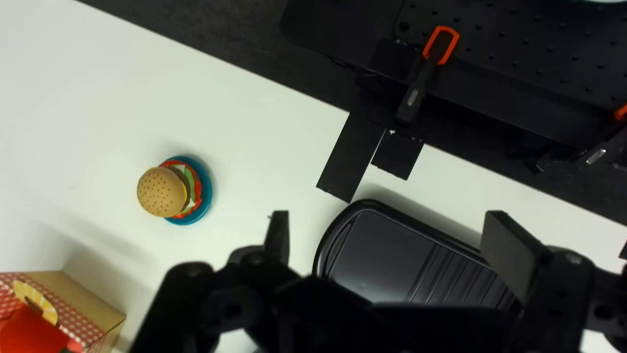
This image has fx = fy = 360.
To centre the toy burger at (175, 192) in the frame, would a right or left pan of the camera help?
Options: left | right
left
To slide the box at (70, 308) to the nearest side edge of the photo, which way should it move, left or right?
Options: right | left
left
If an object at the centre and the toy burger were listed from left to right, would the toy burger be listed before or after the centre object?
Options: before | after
before
